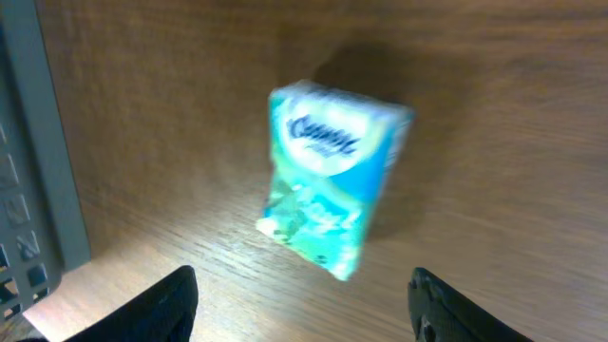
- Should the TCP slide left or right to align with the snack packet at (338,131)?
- For the snack packet at (338,131), it's right.
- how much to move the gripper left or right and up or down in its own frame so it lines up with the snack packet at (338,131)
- Shift 1.4 centimetres right and 3.7 centimetres up.
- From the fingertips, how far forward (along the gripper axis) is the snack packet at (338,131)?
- About 3.6 centimetres along the axis.
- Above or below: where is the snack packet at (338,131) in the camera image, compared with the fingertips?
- The snack packet at (338,131) appears above the fingertips in the camera image.
